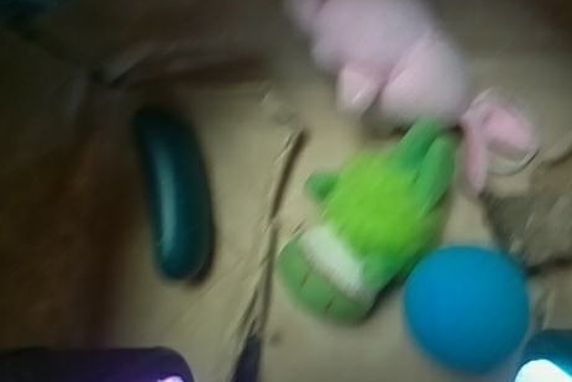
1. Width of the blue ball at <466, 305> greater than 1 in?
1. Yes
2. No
1.
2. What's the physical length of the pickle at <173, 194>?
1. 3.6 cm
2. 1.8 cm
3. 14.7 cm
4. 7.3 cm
4.
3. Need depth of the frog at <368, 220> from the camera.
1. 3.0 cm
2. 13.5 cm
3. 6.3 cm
2.
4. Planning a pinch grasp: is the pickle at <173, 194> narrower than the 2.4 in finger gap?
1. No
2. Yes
2.
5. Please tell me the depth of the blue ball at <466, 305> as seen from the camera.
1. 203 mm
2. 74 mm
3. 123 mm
3.
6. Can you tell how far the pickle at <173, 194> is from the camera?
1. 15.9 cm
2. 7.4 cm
1.
